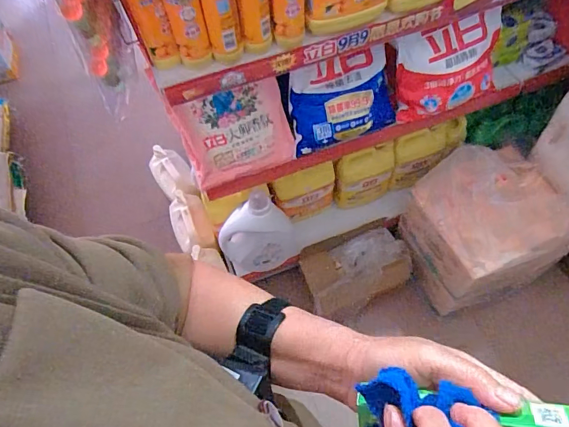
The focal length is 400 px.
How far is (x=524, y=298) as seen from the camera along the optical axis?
132.3cm

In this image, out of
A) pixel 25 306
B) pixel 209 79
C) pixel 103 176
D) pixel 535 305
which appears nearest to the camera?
pixel 25 306

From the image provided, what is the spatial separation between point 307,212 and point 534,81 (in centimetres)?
71.5

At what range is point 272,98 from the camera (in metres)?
0.883

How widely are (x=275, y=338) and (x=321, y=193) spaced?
2.889ft

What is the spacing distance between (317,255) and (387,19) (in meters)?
0.719

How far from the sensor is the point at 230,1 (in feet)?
1.959

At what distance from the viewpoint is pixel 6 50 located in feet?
5.596

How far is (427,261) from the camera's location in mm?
1188

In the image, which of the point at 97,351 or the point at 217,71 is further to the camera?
the point at 217,71

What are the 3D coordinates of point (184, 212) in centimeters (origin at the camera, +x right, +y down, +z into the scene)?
(-31.6, -0.2, 128.0)

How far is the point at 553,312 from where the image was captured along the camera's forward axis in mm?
1309

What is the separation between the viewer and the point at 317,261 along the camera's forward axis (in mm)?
1255

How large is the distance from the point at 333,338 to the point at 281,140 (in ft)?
2.166

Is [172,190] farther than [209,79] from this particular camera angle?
Yes

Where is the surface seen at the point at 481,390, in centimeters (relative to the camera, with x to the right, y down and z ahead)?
(12.5, 11.2, 25.7)

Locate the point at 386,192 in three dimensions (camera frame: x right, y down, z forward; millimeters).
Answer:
(333, -68, 1316)

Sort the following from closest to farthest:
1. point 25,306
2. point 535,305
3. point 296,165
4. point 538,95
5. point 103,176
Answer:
point 25,306
point 296,165
point 538,95
point 535,305
point 103,176

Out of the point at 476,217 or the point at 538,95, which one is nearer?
the point at 476,217

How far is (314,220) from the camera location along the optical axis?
1301mm

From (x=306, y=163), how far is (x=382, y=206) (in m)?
0.429

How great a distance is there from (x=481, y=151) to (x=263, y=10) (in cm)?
61.9

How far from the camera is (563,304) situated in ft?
4.281
